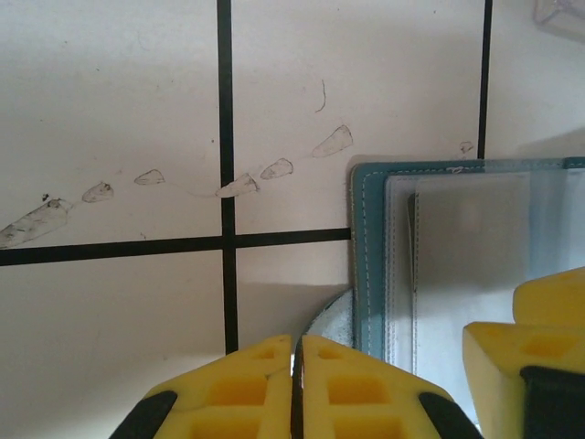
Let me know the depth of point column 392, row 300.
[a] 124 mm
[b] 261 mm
[a]

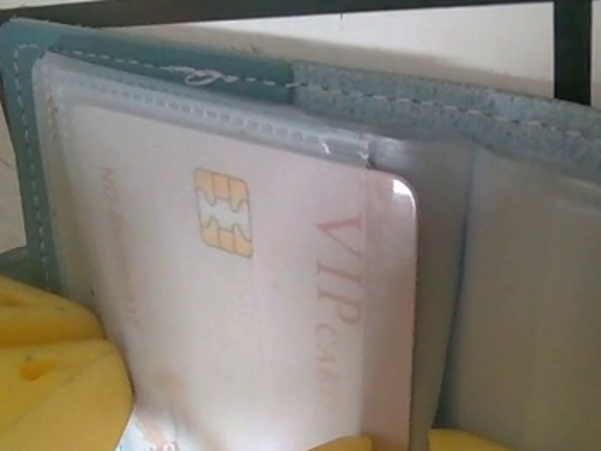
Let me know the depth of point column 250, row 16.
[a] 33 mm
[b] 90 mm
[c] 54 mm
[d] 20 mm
[b]

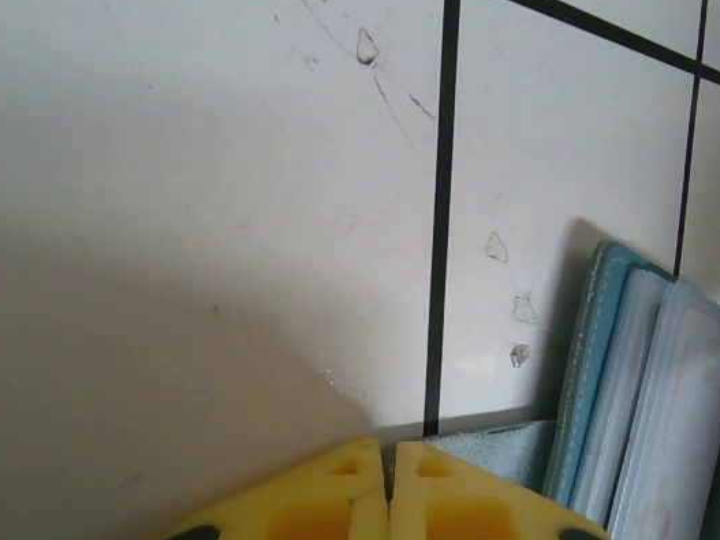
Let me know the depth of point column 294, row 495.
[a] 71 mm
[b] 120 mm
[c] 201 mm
[a]

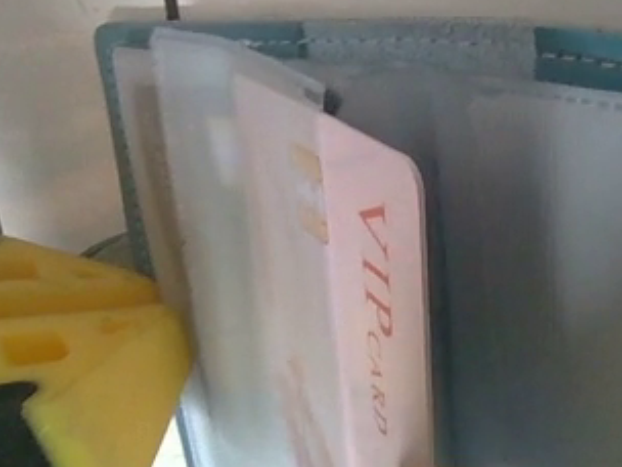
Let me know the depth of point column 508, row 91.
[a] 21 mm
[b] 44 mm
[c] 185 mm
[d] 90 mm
[d]

